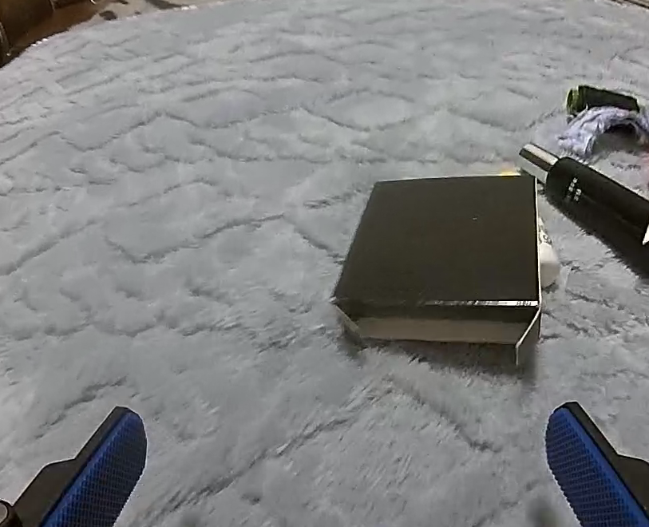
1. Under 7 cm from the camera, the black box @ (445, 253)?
No
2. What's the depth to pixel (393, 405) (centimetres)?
15.5 cm
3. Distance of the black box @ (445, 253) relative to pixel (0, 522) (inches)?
5.9 in
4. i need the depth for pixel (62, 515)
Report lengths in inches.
2.8 in
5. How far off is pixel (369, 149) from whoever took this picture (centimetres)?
27.4 cm
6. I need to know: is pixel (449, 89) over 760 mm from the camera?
No
